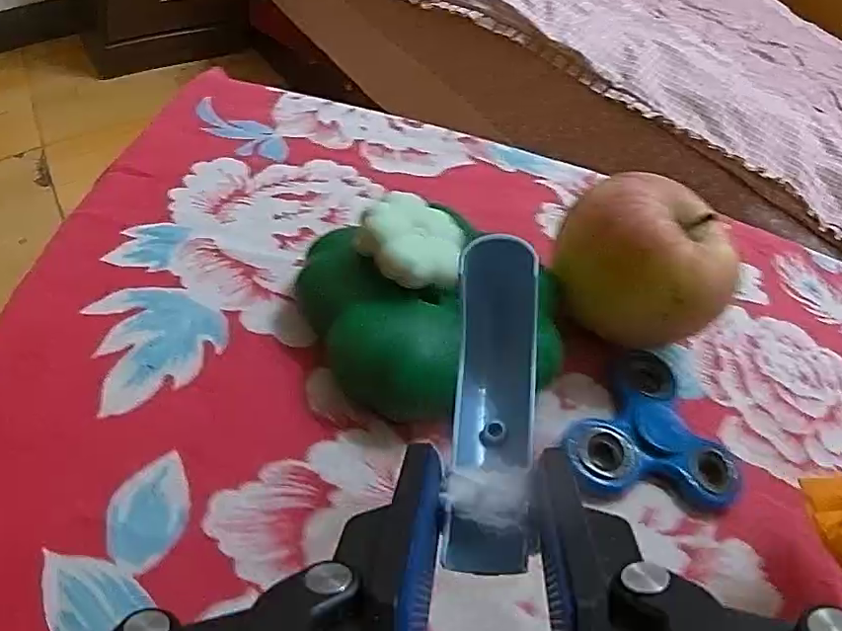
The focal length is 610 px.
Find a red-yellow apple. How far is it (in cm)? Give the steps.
Position in the image: (642, 263)
Edges: (613, 176), (675, 340)
Size in the image = √((675 − 613)² + (340 − 176)²) = 175 px
True size ≈ 6.5 cm
Distance from the camera = focal length × true size ÷ size in the image = 610 × 6.5 ÷ 175 = 22.7 cm
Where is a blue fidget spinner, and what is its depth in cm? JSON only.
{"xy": [648, 440], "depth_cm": 20.4}
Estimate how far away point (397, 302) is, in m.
0.189
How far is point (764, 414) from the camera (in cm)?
24.9
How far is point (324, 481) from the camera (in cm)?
17.0
